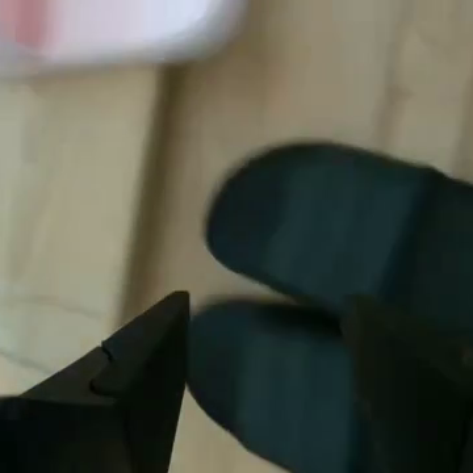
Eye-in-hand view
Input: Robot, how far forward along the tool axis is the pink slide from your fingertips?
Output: 19.6 centimetres.
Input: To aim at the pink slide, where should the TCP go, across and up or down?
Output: Left 15.1 centimetres and up 8.5 centimetres.
